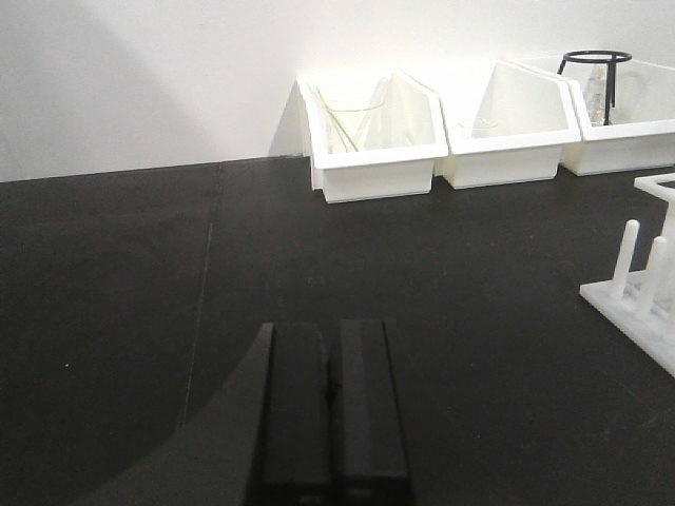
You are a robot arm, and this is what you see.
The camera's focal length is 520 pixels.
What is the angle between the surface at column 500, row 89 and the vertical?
Roughly 8 deg.

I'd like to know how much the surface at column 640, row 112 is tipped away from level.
Roughly 82 deg.

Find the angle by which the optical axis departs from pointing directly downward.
Roughly 61 deg.

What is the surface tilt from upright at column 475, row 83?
Roughly 3 deg.

